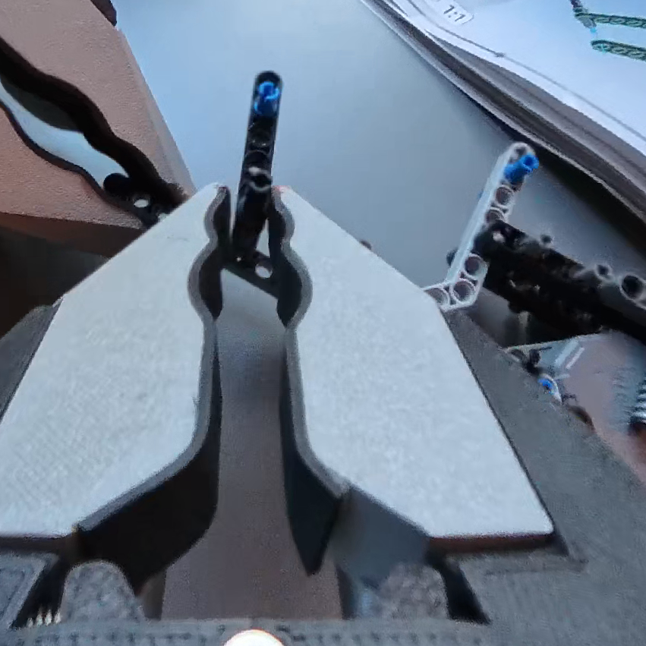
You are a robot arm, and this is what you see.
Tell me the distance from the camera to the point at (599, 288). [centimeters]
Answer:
16.1 cm.
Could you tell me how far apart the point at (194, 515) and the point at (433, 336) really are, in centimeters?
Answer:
4.3 cm.
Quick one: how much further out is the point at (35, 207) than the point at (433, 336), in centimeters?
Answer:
4.6 cm.
